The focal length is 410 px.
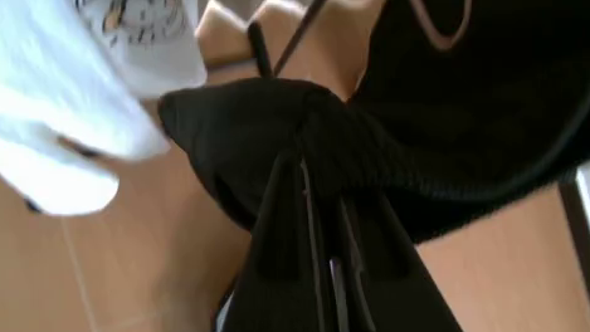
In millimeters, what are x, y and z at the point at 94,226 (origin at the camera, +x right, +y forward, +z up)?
(-594, 1205, -181)

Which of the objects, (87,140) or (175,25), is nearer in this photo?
(87,140)

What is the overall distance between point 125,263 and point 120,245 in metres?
0.055

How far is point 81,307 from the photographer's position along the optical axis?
118.2cm

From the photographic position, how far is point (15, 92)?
277 mm

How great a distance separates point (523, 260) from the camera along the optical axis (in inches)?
58.44

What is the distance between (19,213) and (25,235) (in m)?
0.068

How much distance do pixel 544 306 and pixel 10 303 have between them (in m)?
1.756

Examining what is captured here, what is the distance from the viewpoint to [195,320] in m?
1.244

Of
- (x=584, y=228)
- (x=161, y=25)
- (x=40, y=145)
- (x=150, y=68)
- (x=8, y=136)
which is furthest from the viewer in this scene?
(x=584, y=228)

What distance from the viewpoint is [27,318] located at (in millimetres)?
1150

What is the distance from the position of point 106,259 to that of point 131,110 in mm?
803

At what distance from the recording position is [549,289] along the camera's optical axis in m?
1.496

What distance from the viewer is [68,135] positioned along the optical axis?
40.4cm

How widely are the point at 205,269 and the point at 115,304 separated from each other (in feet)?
0.925

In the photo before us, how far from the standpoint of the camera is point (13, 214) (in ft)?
3.816

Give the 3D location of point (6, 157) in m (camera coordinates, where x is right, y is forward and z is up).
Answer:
(-0.210, 0.294, 0.006)

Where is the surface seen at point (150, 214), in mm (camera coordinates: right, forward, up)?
(-439, 1240, -147)

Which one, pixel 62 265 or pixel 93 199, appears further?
pixel 62 265

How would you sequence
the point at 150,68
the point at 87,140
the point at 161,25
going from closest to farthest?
the point at 87,140 < the point at 161,25 < the point at 150,68

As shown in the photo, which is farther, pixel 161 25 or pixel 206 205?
pixel 206 205

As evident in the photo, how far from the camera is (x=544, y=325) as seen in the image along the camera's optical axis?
58.26 inches

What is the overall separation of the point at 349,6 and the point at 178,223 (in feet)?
3.011
